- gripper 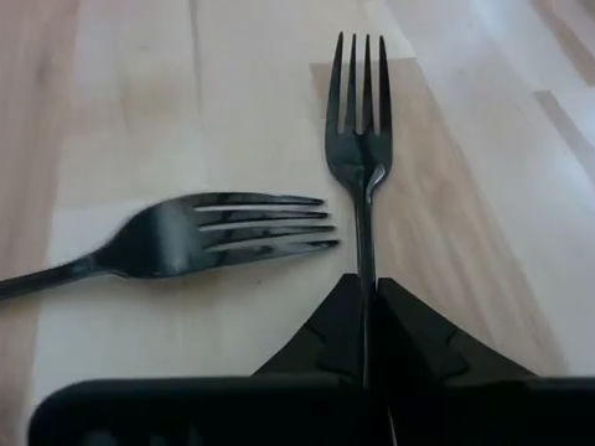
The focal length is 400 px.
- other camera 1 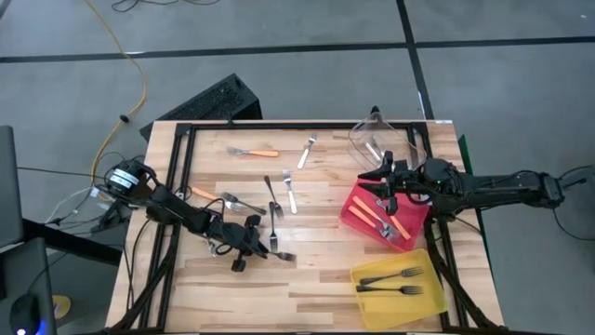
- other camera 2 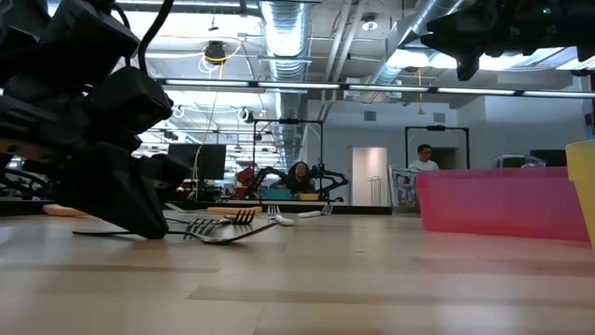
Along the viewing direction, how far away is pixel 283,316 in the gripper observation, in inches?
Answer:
3.7
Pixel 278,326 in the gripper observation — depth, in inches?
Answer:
3.7
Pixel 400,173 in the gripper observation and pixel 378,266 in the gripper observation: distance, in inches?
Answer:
1.2
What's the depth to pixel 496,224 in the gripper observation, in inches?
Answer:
4.2
